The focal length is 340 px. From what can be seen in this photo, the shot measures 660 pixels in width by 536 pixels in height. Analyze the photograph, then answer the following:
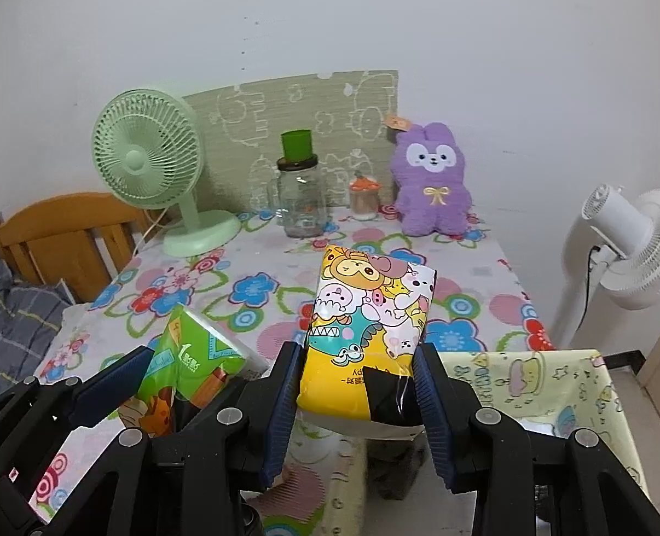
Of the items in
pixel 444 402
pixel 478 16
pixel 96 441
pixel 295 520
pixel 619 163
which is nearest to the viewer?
pixel 444 402

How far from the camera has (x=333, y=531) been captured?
0.436 ft

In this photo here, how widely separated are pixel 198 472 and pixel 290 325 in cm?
35.8

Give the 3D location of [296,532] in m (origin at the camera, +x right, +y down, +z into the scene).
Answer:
(-0.032, 0.208, 0.205)

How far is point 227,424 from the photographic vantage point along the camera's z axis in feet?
0.25

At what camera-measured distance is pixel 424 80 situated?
1.813 ft

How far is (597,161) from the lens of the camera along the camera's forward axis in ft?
1.87

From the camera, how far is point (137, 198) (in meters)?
0.50

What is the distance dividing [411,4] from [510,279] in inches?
20.54

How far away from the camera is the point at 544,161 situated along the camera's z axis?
59.9cm

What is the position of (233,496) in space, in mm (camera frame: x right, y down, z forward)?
(-21, 48, 57)

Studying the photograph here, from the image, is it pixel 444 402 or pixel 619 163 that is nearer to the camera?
pixel 444 402

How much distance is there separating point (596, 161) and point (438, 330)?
2.017 feet

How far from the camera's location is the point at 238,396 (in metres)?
0.12

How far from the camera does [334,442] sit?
27.6 centimetres

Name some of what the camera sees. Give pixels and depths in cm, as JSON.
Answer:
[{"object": "fabric bin", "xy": [596, 385], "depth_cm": 18.2}, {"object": "yellow cartoon pack", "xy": [369, 330], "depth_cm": 11.5}, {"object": "purple plush", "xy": [432, 182], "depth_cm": 53.9}, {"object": "table", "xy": [470, 286], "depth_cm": 43.6}]

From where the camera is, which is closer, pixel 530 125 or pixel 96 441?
pixel 96 441

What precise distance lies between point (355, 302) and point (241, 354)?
5.0cm
